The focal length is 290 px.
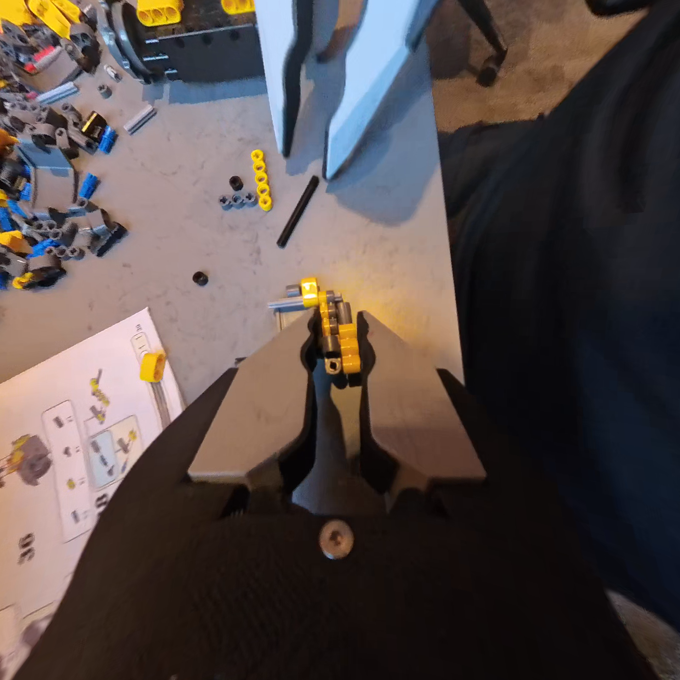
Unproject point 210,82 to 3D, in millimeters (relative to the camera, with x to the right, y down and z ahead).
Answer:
(-87, -173, 192)

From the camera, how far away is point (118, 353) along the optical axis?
165 millimetres

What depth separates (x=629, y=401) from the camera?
10.3 centimetres

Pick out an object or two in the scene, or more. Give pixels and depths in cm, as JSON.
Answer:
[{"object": "instruction booklet", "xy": [73, 423], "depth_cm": 15.9}, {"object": "grey table", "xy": [184, 206], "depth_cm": 17.8}]

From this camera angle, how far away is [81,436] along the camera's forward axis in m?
0.16

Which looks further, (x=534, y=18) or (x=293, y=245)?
(x=534, y=18)

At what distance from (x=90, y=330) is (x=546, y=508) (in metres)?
0.22

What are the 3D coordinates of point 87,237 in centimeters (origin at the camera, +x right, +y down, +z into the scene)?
(-15.5, -6.3, 17.5)

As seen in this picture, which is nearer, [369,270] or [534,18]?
[369,270]

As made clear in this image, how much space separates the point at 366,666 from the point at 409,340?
0.13m

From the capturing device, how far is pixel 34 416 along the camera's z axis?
0.16 metres

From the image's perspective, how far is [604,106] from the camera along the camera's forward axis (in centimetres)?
11.9

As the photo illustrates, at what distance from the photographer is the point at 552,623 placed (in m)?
0.04

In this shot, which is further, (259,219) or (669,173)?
(259,219)

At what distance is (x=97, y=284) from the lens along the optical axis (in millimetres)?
175

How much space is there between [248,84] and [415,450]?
24.2 cm

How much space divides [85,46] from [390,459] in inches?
12.85

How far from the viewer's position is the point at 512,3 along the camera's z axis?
0.96 metres
